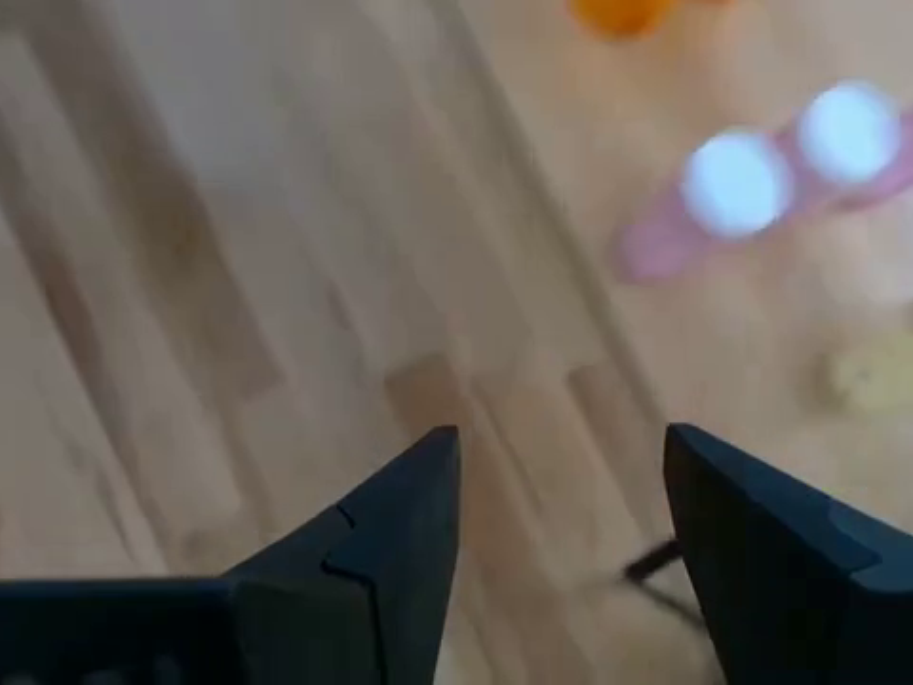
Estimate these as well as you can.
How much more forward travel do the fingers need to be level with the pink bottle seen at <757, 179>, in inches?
approximately 2.6in

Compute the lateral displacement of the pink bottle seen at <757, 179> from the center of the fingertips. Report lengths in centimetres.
right: 5.1cm

